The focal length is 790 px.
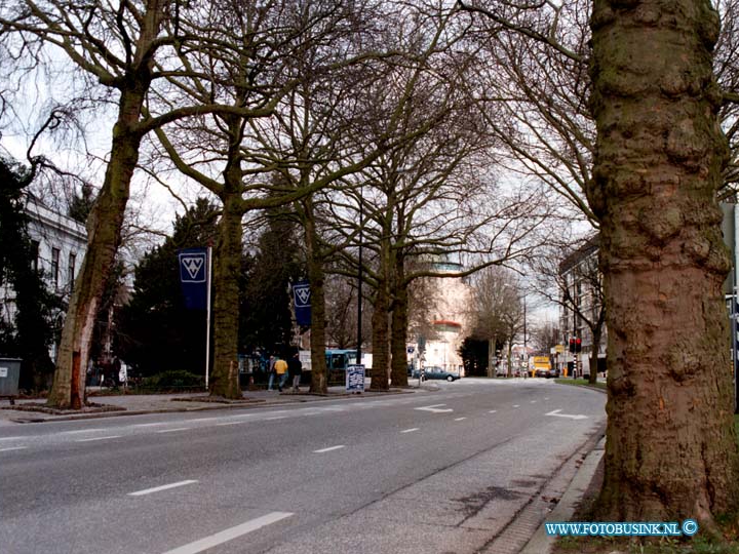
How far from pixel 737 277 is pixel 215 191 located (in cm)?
1619

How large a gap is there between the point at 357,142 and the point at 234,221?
5292mm

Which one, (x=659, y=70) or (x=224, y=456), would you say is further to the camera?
(x=224, y=456)

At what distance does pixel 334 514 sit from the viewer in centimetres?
683

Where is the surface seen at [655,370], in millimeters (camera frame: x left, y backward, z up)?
(-1978, -5441, -650)

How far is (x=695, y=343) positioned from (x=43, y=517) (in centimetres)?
501

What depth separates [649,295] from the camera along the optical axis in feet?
18.2

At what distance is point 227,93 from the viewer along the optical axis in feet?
77.2

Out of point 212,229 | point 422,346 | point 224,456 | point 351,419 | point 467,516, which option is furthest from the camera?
point 422,346

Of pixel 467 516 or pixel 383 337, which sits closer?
pixel 467 516

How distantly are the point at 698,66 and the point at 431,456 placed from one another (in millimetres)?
7053

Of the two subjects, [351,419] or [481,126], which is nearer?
[351,419]

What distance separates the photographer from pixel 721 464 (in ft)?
17.4

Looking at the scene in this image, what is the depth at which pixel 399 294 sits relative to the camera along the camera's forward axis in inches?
1788

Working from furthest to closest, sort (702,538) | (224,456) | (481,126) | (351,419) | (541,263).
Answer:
(541,263) > (481,126) > (351,419) > (224,456) > (702,538)

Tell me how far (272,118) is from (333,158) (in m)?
8.68

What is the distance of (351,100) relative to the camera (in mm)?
20821

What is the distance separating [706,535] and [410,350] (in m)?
55.9

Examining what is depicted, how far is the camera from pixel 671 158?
562 centimetres

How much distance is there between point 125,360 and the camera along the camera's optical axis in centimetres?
4297

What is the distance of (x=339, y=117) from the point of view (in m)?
20.5

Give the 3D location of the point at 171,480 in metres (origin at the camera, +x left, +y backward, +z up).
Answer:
(2.01, -8.09, -2.08)

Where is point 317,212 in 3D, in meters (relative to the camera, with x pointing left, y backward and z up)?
(2.39, -36.57, 2.96)
